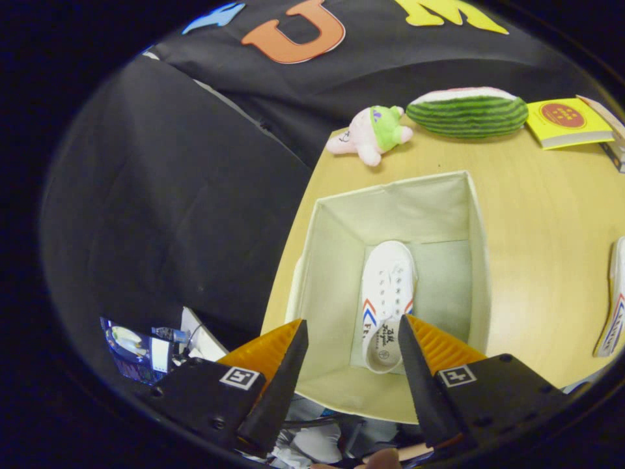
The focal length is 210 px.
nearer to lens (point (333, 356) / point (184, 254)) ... point (333, 356)
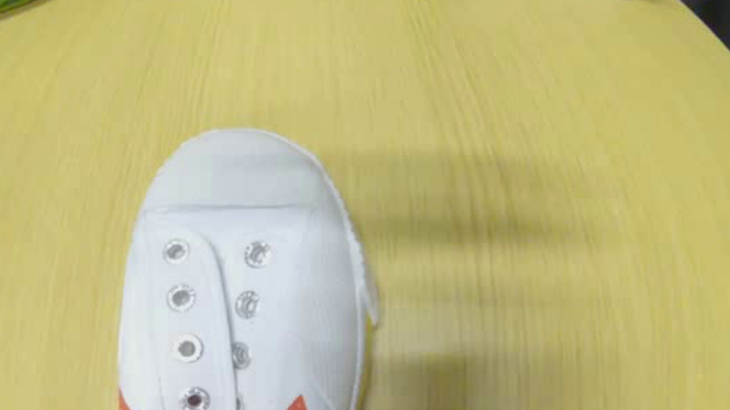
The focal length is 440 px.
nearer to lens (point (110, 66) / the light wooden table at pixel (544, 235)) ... the light wooden table at pixel (544, 235)
